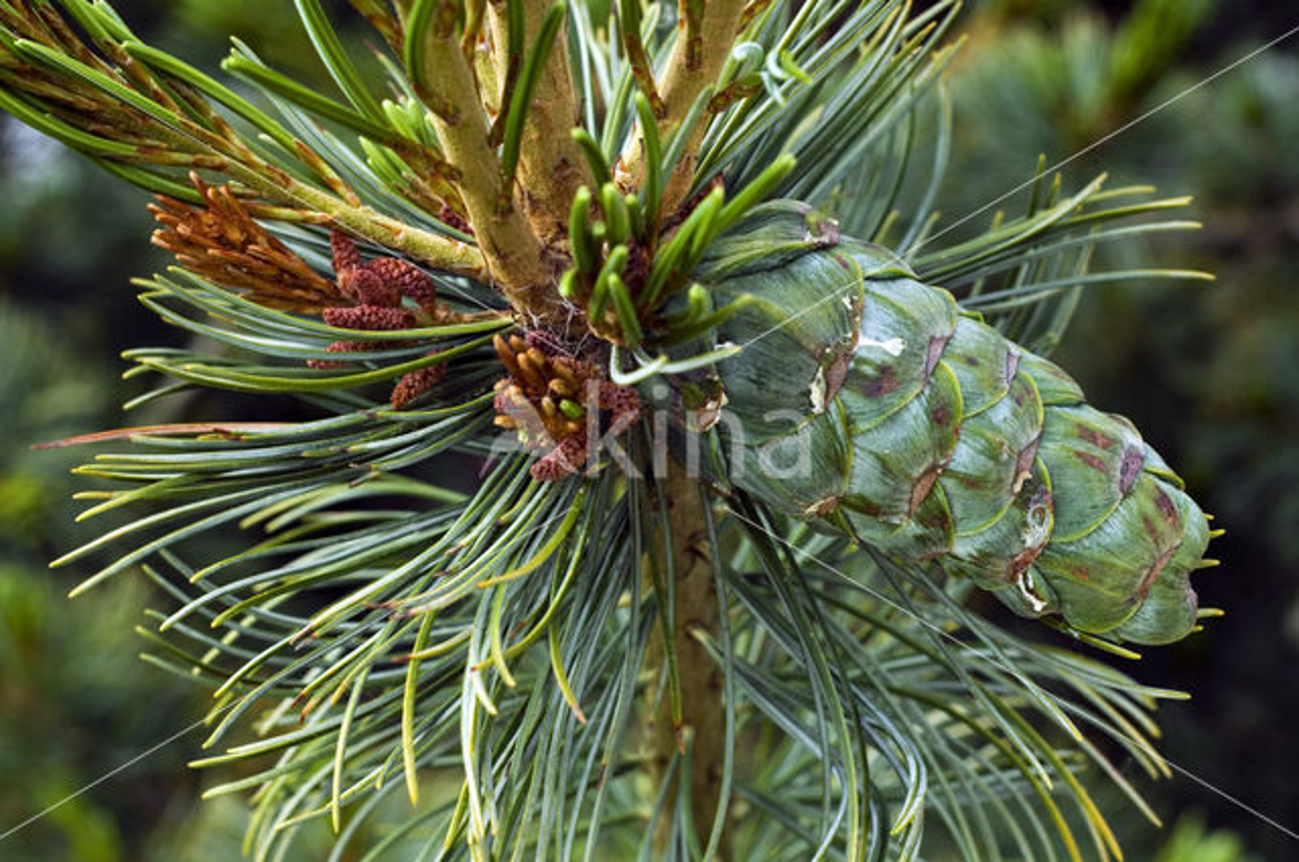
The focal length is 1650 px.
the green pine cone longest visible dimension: 9.0 centimeters
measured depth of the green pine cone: 24.4 centimeters
